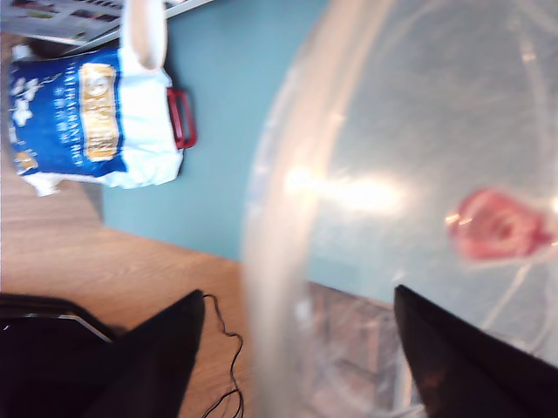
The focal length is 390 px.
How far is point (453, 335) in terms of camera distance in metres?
0.10

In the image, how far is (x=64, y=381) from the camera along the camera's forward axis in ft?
0.24

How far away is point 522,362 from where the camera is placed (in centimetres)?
8.4

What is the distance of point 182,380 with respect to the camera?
0.376 ft

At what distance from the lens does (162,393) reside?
0.334 feet

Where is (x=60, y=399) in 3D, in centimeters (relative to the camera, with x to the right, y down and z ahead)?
(-3.8, 3.1, 6.7)

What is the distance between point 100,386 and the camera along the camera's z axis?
0.08 m

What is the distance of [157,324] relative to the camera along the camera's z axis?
4.12 inches

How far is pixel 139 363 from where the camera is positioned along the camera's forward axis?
0.09 m

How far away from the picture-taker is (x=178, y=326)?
0.11 metres
